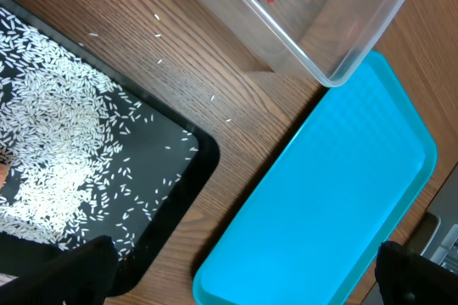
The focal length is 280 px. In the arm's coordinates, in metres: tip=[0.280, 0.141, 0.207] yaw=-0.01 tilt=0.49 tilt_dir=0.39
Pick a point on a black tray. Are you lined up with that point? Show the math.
Black tray: pixel (30, 253)
Going straight down, the gripper lands at: (152, 134)
Gap right in the image ≈ -0.116 m
Gap up in the image ≈ -0.098 m
Image right, in the arm's axes = (cos(yaw), sin(yaw)) = (cos(-0.01), sin(-0.01)) = (1.000, -0.010)
Image up, in the arm's axes = (-sin(yaw), cos(yaw)) = (0.010, 1.000)
Move = gap right × image right + gap up × image up = -0.116 × (1.000, -0.010) + (-0.098) × (0.010, 1.000) = (-0.117, -0.097) m
Goal = tip + move = (0.280, 0.141) + (-0.117, -0.097) = (0.163, 0.044) m
Distance to move = √((-0.117)² + (-0.097)²) = 0.152 m
Lined up (within 0.02 m)? 0.152 ≥ 0.02, so no
